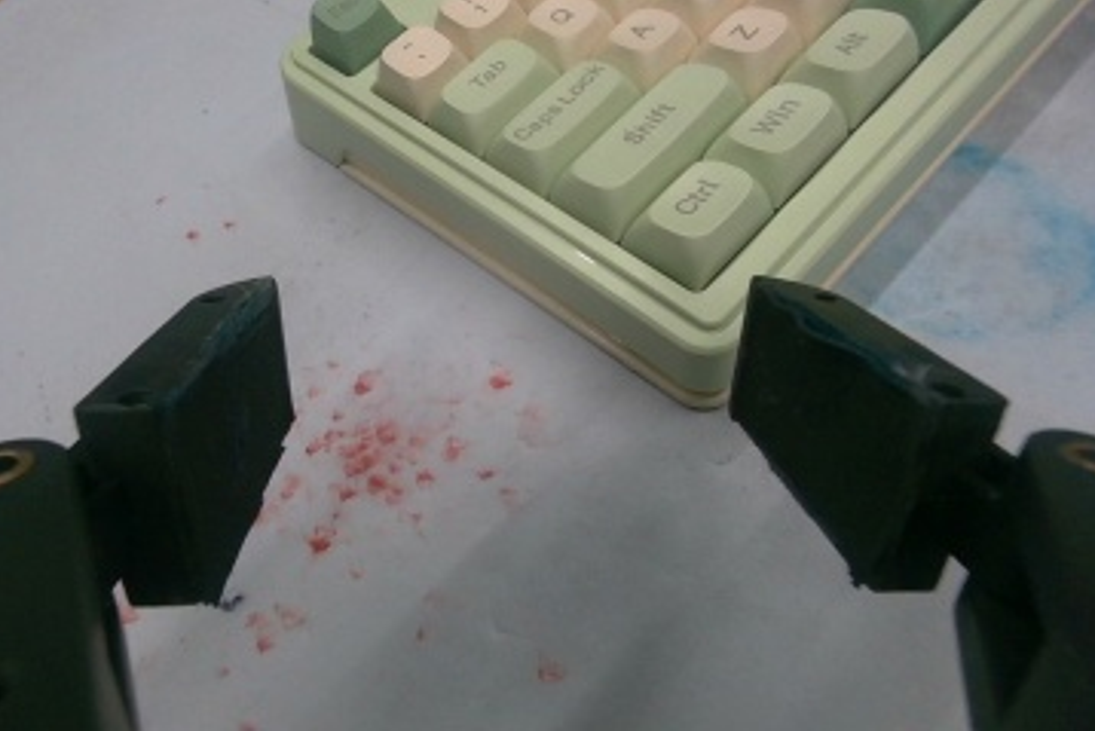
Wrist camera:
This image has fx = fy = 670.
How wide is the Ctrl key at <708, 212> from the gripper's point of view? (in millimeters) 23mm.
